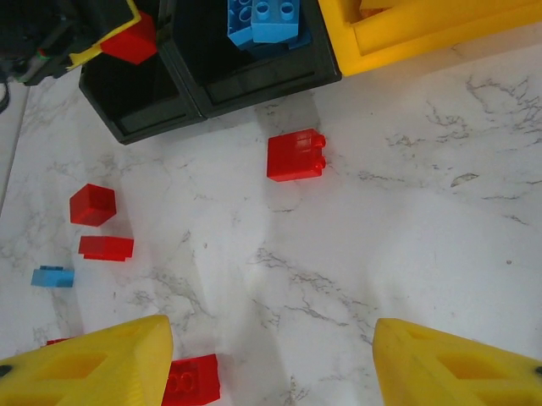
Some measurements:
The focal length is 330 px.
- Can the hand, opened 2.4 cm, get around the red lego at [294, 154]?
- no
- Where along the depth axis is the yellow plastic bin at [411, 27], counting from the camera?
- 18.6 cm
